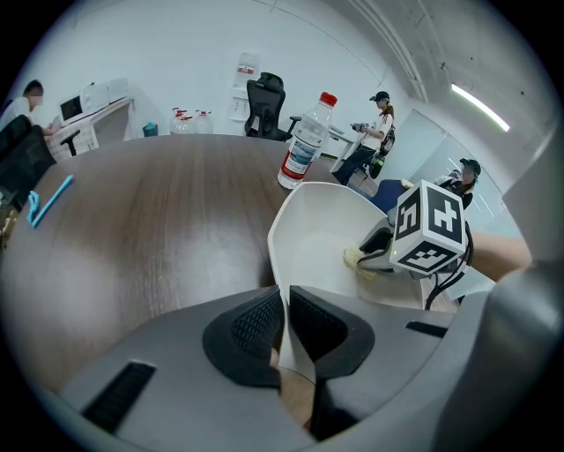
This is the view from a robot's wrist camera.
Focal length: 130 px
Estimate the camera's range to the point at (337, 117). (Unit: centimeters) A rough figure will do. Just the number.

239

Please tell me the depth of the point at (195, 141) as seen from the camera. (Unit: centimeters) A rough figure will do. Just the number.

34

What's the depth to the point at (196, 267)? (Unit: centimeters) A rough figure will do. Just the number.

16

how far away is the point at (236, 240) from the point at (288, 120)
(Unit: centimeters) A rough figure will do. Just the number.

274

